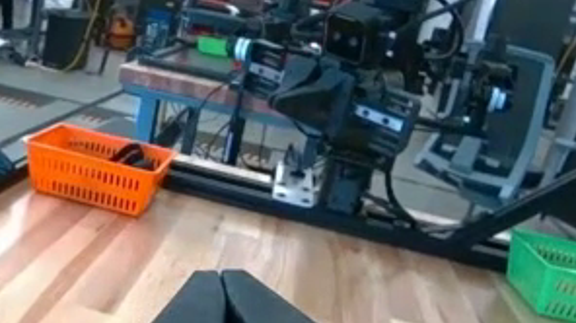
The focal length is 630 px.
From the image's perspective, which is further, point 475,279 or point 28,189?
point 475,279

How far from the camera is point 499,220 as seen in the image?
30.74 inches

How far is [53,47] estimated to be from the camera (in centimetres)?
530.8

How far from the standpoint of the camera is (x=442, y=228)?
0.806 metres

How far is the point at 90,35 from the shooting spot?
207.46 inches

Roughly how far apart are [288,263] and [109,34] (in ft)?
16.367

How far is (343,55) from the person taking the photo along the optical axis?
2.075 ft

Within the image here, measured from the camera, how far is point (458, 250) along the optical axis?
2.583 ft

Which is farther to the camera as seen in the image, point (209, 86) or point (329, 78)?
point (209, 86)

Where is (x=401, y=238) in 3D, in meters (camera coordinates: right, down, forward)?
(0.131, 0.092, 0.786)

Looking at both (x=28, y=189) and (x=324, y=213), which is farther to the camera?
(x=324, y=213)

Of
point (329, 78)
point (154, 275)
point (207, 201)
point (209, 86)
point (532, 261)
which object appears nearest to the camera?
point (154, 275)

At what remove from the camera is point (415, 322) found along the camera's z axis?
1.946 feet

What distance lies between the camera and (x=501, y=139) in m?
3.195

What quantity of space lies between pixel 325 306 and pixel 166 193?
0.277 metres

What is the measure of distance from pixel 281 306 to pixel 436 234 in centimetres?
73.7

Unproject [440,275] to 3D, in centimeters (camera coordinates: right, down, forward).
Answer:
(16.3, 12.6, 73.0)

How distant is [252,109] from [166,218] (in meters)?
1.152

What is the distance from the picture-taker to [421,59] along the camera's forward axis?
27.04 inches

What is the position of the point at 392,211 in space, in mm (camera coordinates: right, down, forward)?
(127, 64, 835)

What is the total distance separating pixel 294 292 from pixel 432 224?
0.324m

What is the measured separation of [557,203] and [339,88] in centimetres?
32.0

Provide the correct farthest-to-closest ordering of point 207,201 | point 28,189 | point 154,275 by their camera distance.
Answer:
point 207,201 → point 28,189 → point 154,275
